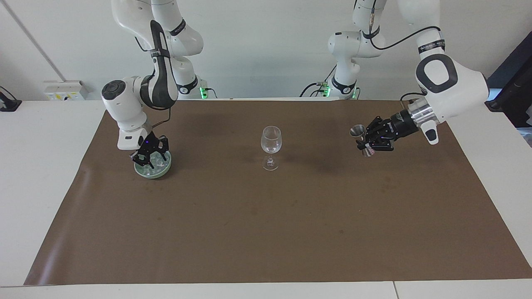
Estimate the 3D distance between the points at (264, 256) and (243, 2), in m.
1.36
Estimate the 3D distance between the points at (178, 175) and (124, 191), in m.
0.20
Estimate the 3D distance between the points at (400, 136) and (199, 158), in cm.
73.1
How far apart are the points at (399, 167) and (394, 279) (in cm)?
43.1
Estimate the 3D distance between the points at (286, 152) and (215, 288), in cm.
55.9
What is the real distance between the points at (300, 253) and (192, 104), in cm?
82.5
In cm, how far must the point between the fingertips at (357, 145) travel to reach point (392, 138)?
11.5
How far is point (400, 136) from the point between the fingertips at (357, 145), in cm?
13.1
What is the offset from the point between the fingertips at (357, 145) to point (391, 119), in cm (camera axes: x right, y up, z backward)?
6.9, 7.6, 8.6
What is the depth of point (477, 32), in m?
1.68
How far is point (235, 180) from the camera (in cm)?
99.1
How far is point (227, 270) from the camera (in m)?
0.80
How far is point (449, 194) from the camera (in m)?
0.97
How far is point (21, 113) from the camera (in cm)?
116.5
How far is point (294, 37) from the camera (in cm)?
164.9
